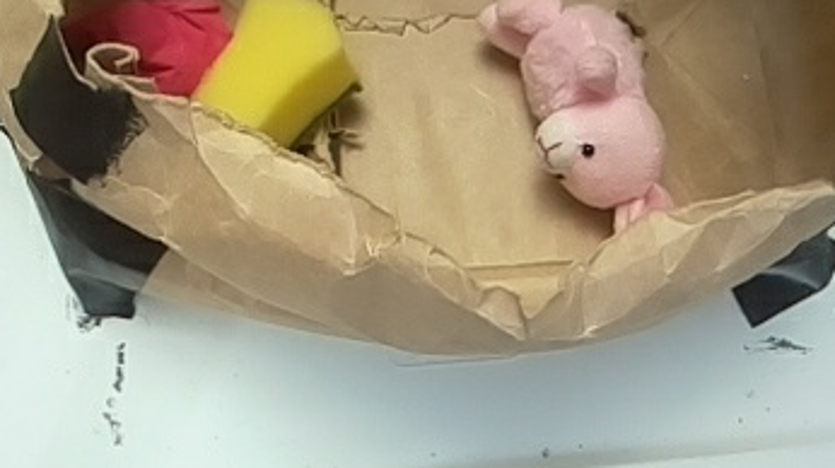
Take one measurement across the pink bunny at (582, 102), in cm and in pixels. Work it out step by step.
Real span ≈ 3.4 cm
Edges: (541, 122), (642, 76)
Apparent span = √((642 - 541)² + (122 - 76)²) = 111 px
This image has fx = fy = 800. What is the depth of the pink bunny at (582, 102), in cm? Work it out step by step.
Depth = focal length · real span / apparent span = 800 · 3.4 / 111 = 24.5 cm
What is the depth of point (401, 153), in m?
0.285
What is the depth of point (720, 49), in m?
0.287
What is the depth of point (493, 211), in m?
0.283
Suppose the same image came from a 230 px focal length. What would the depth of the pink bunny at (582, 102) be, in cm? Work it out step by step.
Depth = focal length · real span / apparent span = 230 · 3.4 / 111 = 7.0 cm
